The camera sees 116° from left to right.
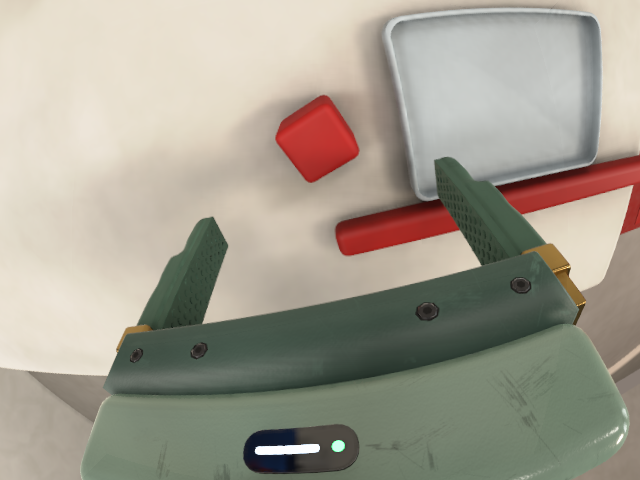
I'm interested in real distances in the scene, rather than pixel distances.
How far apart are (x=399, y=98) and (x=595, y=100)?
0.479 feet

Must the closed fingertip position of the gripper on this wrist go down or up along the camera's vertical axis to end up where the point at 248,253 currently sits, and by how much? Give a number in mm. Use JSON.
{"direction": "down", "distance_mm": 27}

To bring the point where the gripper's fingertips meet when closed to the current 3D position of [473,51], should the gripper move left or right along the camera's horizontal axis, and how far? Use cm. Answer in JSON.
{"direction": "right", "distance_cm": 8.3}

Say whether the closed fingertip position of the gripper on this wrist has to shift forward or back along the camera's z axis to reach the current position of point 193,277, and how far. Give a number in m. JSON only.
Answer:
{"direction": "back", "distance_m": 0.029}

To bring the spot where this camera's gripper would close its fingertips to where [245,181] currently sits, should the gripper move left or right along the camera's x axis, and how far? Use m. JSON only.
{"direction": "left", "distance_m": 0.048}

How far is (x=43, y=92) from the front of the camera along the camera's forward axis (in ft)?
0.463

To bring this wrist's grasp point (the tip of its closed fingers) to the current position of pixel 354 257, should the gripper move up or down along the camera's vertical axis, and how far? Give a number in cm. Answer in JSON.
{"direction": "down", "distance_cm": 3.0}

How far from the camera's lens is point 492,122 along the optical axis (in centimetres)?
16.3

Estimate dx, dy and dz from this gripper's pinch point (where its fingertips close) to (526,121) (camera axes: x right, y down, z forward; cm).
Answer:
(12.9, -5.8, 0.9)

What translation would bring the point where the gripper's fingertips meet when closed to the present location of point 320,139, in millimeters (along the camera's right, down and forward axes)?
(-2, -30, -8)

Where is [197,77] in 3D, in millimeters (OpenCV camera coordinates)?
(-68, -90, 151)

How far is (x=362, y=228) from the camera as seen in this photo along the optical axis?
0.632 ft

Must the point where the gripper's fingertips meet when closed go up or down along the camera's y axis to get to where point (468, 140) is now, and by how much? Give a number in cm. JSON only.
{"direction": "up", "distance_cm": 4.3}

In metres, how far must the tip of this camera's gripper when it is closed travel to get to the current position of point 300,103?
0.060

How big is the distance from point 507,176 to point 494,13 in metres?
0.102

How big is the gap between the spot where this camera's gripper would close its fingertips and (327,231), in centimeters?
6.2

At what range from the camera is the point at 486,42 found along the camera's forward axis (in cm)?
13.5

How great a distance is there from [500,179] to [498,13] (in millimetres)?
102

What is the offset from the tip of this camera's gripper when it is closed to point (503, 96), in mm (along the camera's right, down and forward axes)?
(107, -68, 1)

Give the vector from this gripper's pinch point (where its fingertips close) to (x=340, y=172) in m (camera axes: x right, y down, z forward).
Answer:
(0.010, -0.023, 0.036)
